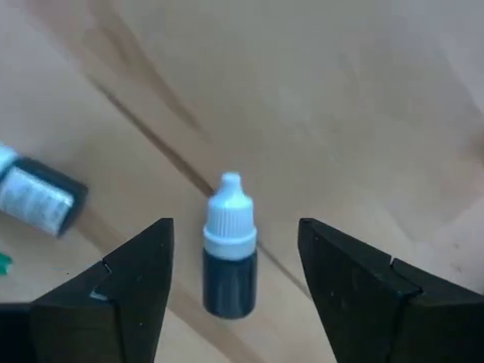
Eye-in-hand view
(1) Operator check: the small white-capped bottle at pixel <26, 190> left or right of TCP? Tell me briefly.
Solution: From what I can see, left.
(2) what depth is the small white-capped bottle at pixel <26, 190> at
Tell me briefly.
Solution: Maybe 9.9 centimetres.
